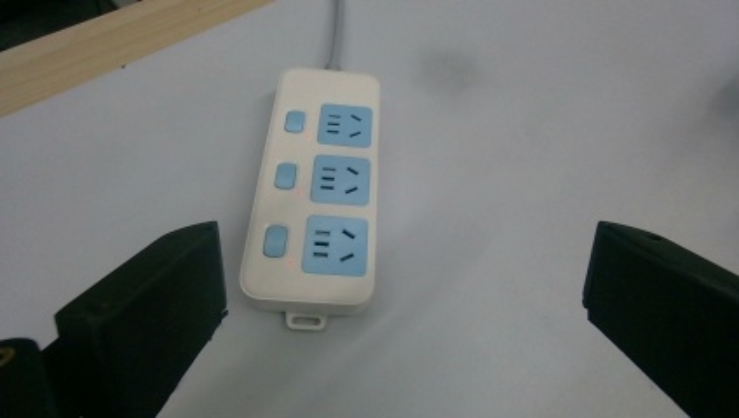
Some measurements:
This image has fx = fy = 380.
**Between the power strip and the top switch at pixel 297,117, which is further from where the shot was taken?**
The top switch

